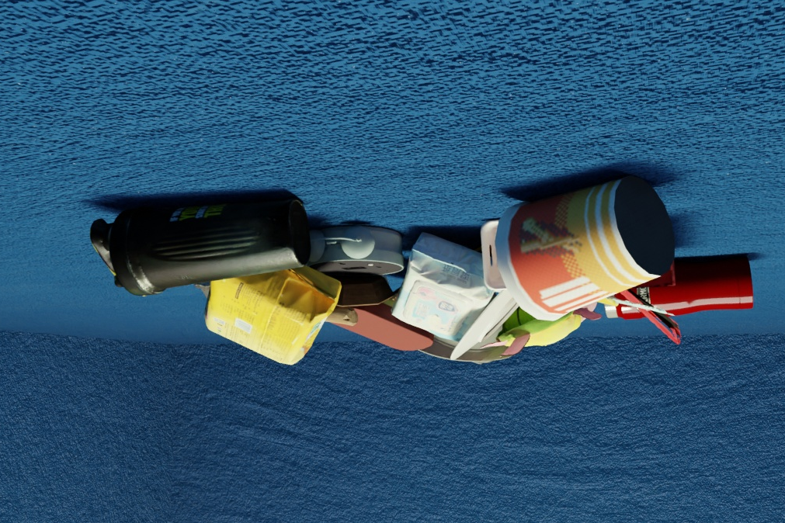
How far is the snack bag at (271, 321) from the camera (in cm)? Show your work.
Edge pixels: (203, 287), (340, 286)
Actual size across the line of sight ~ 17.3 cm
Size in pixels = sqrt((340 - 203)**2 + (287 - 286)**2) = 137 px
Focal length ~ 710 px
Distance from the camera = focal length * actual size / size in pixels = 710 * 17.3 / 137 = 89.7 cm
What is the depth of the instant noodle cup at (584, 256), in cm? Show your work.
Edge pixels: (498, 270), (672, 225)
Actual size across the line of sight ~ 17.1 cm
Size in pixels = sqrt((672 - 498)**2 + (270 - 225)**2) = 180 px
Distance from the camera = focal length * actual size / size in pixels = 710 * 17.1 / 180 = 67.5 cm
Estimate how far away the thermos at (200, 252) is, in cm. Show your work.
Edge pixels: (100, 255), (307, 216)
Actual size across the line of sight ~ 22.3 cm
Size in pixels = sqrt((307 - 100)**2 + (255 - 216)**2) = 211 px
Distance from the camera = focal length * actual size / size in pixels = 710 * 22.3 / 211 = 75.0 cm
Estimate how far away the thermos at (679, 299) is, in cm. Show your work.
Edge pixels: (605, 307), (753, 295)
Actual size across the line of sight ~ 22.5 cm
Size in pixels = sqrt((753 - 605)**2 + (307 - 295)**2) = 148 px
Distance from the camera = focal length * actual size / size in pixels = 710 * 22.5 / 148 = 107.9 cm
